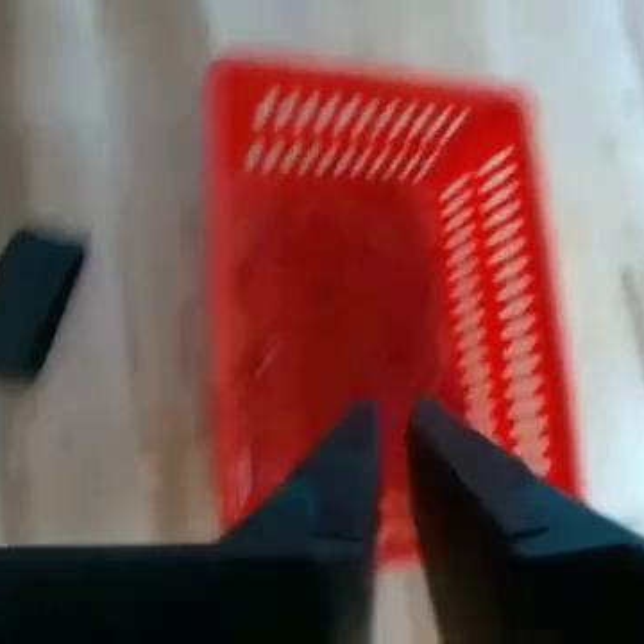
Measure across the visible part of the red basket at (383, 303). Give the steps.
Physical size ≈ 15.0 cm
Edges: (383, 75), (396, 559)
Size in pixels = sqrt((396 - 383)^2 + (559 - 75)^2) = 484 px
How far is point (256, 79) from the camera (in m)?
0.18
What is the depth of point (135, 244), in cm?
21.0
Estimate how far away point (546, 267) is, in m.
0.19
